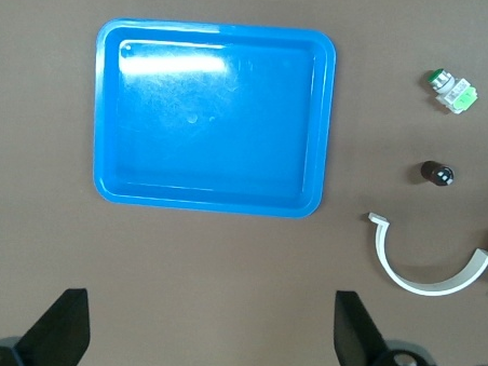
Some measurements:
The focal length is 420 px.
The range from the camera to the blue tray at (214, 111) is 61.3 cm.
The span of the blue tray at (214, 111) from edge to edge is 33.1 cm.
